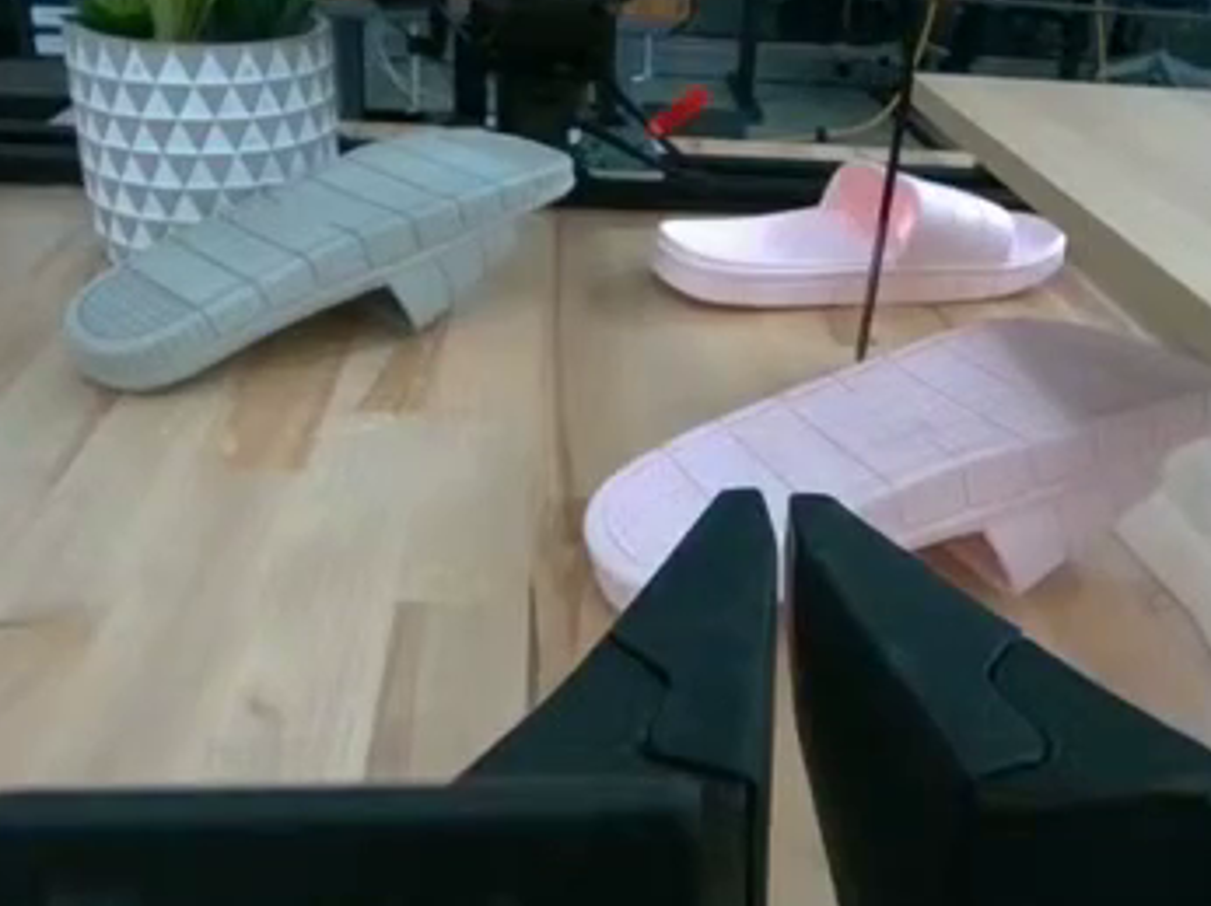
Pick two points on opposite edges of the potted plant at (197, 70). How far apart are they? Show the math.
Physical size ≈ 12.7 cm
Edges: (70, 89), (330, 52)
Size in the image = √((330 − 70)² + (89 − 52)²) = 263 px
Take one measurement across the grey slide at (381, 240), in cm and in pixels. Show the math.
Physical size ≈ 24.7 cm
Edges: (84, 372), (568, 159)
Size in the image = √((568 − 84)² + (372 − 159)²) = 529 px
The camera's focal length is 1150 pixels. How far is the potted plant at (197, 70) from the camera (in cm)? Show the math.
Distance = focal length × physical size / size in the image = 1150 × 12.7 / 263 = 55.5 cm
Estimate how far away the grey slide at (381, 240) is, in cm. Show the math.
Distance = focal length × physical size / size in the image = 1150 × 24.7 / 529 = 53.7 cm
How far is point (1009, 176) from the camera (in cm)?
39.2
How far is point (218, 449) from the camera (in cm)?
45.2
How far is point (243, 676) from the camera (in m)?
0.338
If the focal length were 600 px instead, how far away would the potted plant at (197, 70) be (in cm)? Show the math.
Distance = focal length × physical size / size in the image = 600 × 12.7 / 263 = 29.0 cm
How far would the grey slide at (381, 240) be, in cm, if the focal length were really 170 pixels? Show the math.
Distance = focal length × physical size / size in the image = 170 × 24.7 / 529 = 7.9 cm
